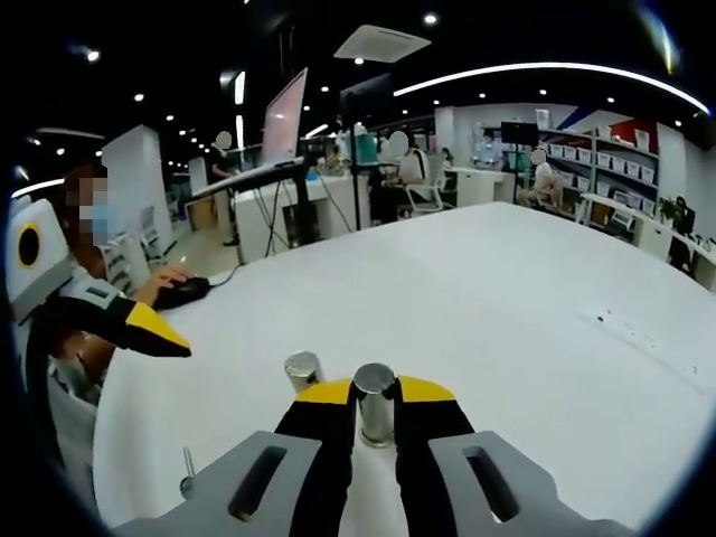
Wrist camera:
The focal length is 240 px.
the spot at pixel x=391, y=94 range from camera (centimetres): 133.3
estimated depth of the dark mouse seen at x=185, y=294 (centimetres): 28.8
the monitor seen at x=286, y=118 camera distance (centimetres): 47.9
the spot at pixel x=239, y=94 camera distance (centimetres): 297.3
the spot at pixel x=195, y=285 distance from lens (centimetres): 30.1
depth of the spot at pixel x=251, y=154 (centimetres): 422.4
straight-line distance the monitor seen at x=286, y=118 to the dark mouse seen at x=185, y=294 (centimetres): 47.3
